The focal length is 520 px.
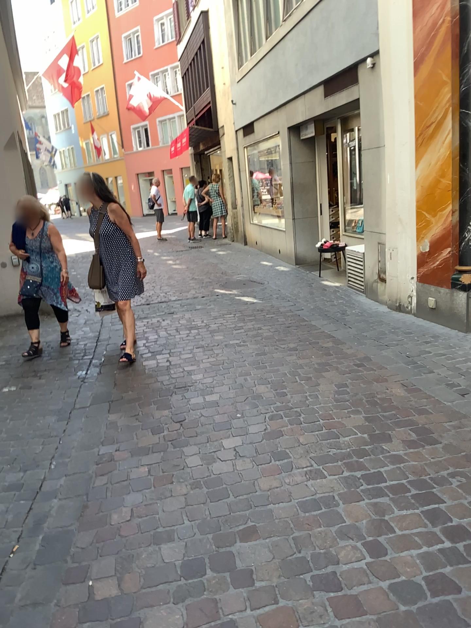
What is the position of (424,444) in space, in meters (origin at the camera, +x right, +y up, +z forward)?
(0.98, -0.69, 2.72)

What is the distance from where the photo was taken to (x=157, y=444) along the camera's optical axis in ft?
9.87

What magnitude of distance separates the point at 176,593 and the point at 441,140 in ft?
13.1

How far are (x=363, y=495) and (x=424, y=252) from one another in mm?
3018

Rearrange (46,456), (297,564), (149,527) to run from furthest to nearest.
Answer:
(46,456) > (149,527) > (297,564)

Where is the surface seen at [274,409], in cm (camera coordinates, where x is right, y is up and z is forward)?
(24, -62, 331)

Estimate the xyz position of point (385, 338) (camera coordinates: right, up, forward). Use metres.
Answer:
(1.30, -0.23, 4.59)

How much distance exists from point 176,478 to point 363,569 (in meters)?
1.05

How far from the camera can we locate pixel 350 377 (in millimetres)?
3750

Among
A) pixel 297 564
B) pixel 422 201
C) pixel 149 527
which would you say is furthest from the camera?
pixel 422 201

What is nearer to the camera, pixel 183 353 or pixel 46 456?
pixel 46 456

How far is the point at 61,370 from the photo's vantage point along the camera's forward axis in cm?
449

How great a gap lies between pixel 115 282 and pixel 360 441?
2.68 meters

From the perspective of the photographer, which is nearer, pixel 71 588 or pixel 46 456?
pixel 71 588

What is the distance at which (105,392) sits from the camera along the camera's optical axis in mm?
3900

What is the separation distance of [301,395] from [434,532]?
1520 millimetres

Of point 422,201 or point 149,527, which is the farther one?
point 422,201

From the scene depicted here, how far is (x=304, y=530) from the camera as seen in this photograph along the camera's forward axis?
2.14 metres

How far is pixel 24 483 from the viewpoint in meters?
2.73

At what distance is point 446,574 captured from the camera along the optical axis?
6.03 feet

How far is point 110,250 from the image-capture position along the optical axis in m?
4.53

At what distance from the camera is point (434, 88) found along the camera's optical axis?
438 cm

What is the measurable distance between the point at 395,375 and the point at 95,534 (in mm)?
2334
